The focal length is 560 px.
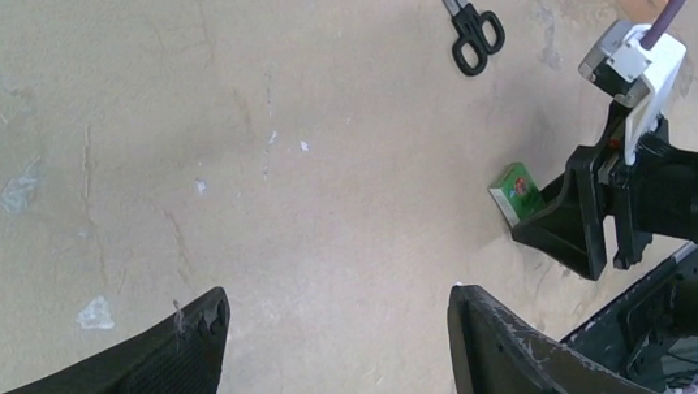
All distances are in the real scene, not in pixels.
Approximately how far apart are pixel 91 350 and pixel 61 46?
5.97 inches

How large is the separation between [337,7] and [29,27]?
0.597 ft

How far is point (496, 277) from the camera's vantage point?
17.70 inches

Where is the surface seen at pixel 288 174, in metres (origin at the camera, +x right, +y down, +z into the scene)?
(-0.037, -0.014, 0.348)

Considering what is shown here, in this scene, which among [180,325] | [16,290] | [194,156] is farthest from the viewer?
[194,156]

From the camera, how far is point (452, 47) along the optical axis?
431mm

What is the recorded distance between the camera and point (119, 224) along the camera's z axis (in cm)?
29.4

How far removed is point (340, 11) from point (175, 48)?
117 millimetres

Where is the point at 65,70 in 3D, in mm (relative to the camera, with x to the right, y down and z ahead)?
(-139, -62, 283)

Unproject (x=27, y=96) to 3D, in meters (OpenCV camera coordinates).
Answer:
(-0.153, -0.048, 0.274)

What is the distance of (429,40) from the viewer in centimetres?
41.8

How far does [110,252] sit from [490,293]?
0.286 m

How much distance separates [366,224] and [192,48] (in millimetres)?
155

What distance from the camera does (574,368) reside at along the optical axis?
0.305ft

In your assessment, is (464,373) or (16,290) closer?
(464,373)

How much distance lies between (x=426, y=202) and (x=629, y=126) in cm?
14.7

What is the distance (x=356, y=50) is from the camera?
0.381m

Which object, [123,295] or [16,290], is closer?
[16,290]

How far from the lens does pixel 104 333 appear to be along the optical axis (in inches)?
11.31

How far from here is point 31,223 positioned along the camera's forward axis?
272 mm

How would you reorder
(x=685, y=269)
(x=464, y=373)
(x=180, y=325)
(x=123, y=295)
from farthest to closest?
(x=685, y=269), (x=123, y=295), (x=464, y=373), (x=180, y=325)

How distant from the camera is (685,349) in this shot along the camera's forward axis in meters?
0.592
